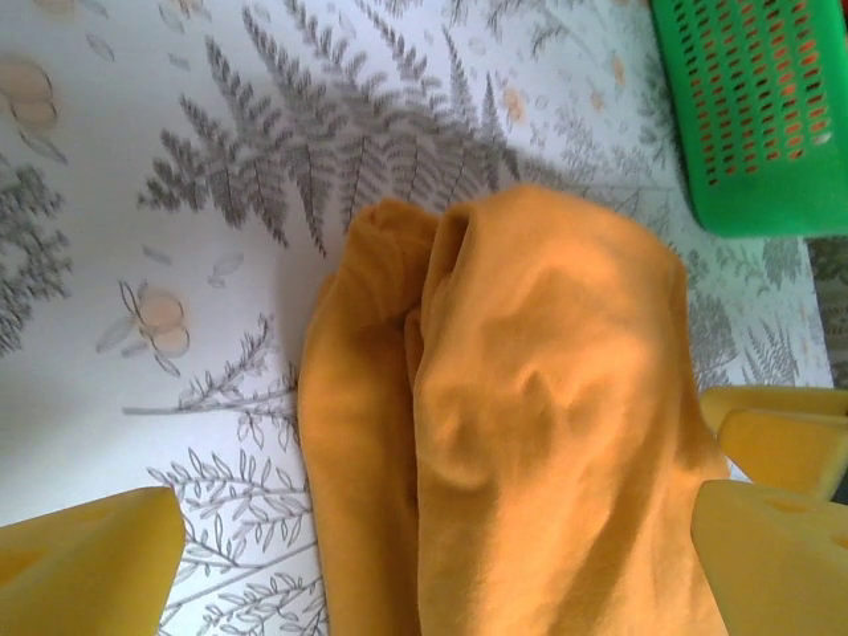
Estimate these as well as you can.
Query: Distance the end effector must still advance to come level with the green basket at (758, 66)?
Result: approx. 26.6cm
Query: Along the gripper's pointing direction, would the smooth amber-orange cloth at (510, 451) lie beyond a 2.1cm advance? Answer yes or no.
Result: yes
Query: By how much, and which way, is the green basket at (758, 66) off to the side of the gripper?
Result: right: 19.1cm
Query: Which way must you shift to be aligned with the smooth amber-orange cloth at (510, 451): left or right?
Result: right
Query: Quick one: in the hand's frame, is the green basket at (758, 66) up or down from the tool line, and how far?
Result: up: 7.4cm
